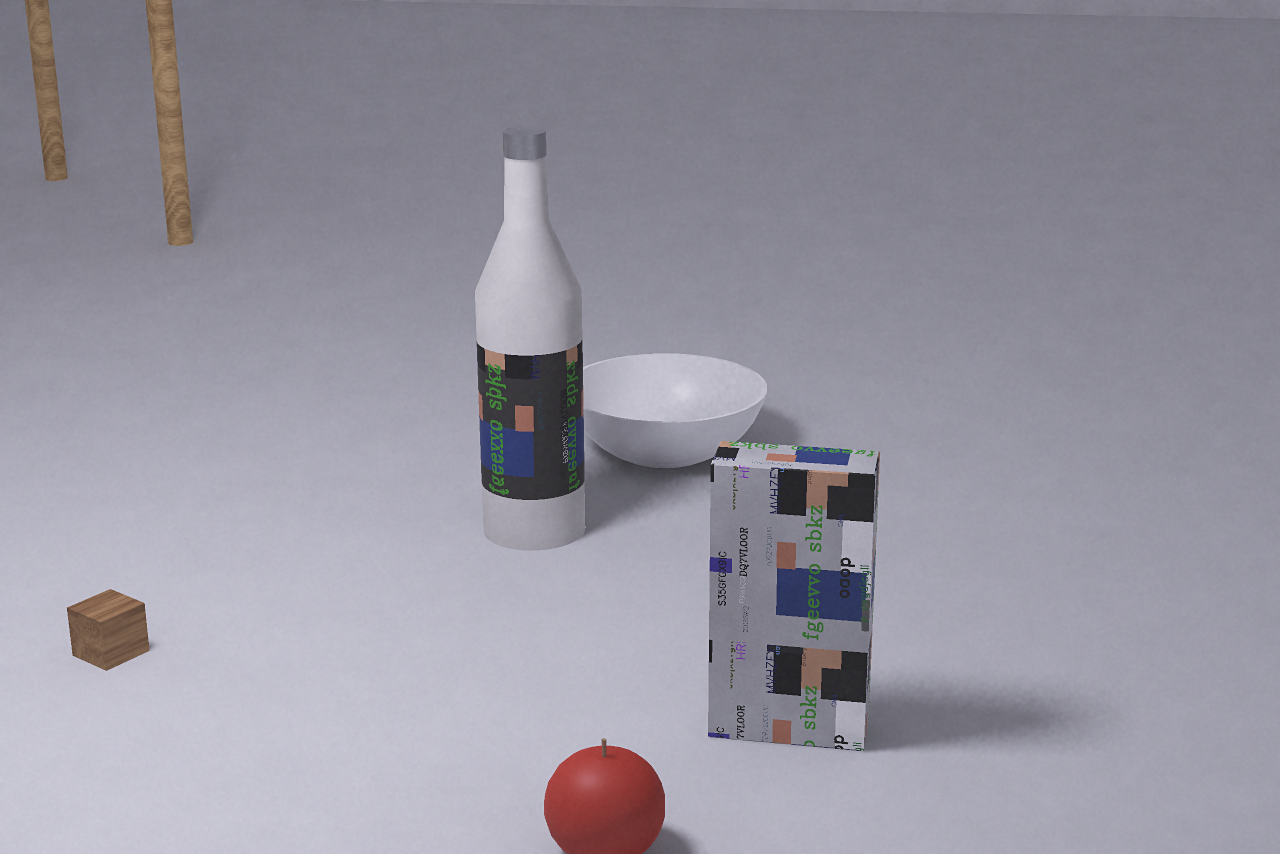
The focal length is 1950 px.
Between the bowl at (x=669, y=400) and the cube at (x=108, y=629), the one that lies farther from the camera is the bowl.
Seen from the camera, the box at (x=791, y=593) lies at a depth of 3.7 ft.
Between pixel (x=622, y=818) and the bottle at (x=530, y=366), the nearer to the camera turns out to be pixel (x=622, y=818).
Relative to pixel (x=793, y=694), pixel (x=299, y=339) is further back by 2.4 ft.
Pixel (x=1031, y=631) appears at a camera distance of 4.3 ft.
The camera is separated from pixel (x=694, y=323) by 6.3 ft.
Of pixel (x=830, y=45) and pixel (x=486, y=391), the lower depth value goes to pixel (x=486, y=391).
